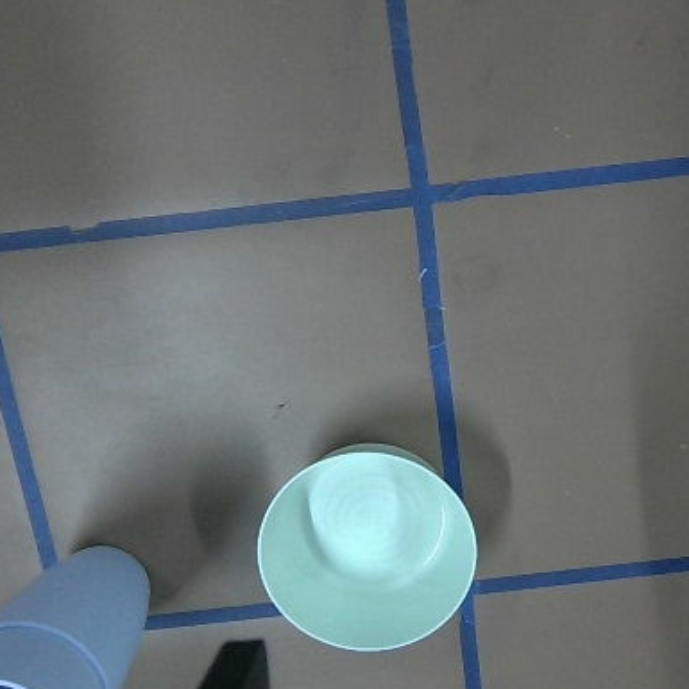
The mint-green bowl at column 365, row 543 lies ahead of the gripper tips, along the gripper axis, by 32.7 cm.
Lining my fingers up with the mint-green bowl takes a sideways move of 6.6 cm left.
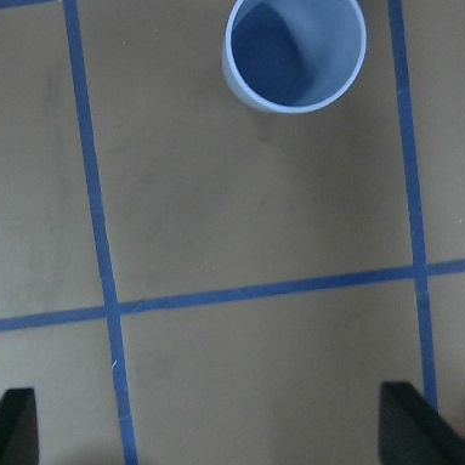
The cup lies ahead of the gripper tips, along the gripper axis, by 26.5 cm.
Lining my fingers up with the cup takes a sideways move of 8.2 cm right.
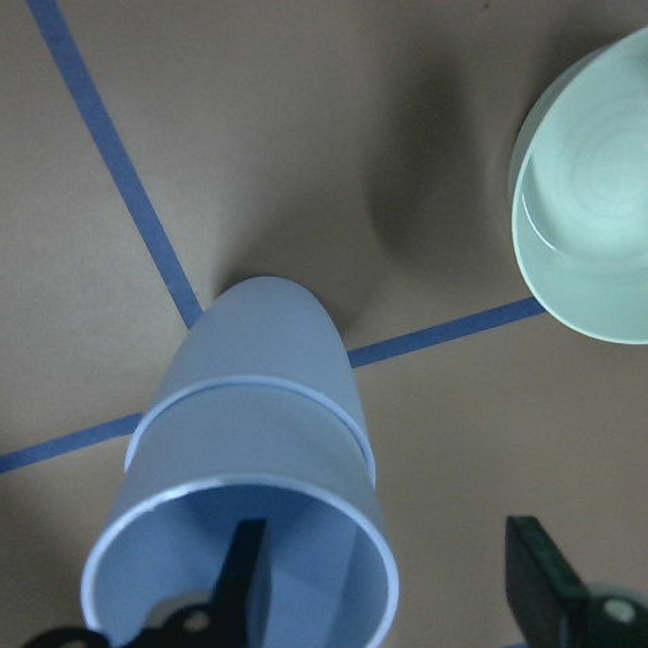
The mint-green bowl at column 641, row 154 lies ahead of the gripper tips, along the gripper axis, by 10.9 cm.
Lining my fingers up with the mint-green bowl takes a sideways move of 11.1 cm right.
